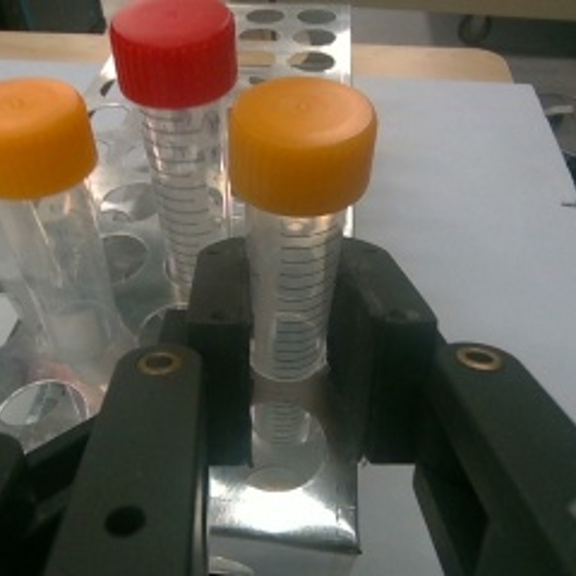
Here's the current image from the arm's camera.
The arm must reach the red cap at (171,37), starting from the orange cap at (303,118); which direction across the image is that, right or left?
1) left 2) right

1

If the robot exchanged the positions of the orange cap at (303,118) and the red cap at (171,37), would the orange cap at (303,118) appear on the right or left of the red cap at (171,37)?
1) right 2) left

2

